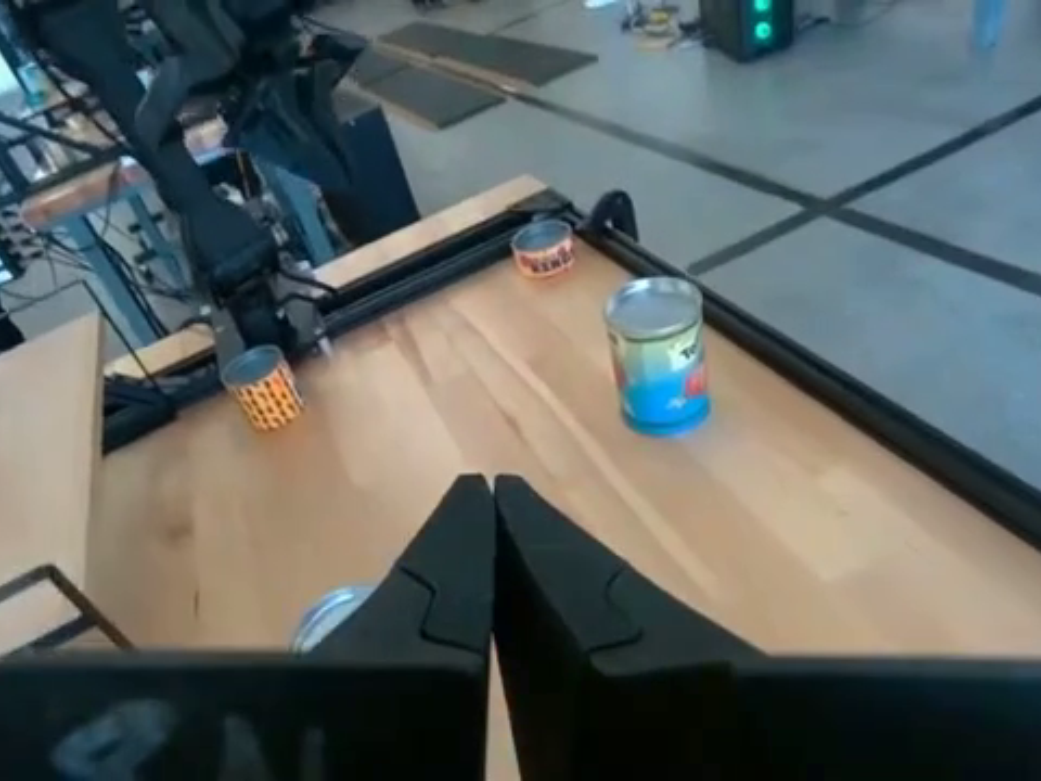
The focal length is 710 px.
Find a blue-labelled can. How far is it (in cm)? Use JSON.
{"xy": [653, 313], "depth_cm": 48.8}
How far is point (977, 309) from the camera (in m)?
1.671
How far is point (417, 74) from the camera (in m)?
4.704
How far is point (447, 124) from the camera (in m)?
4.019
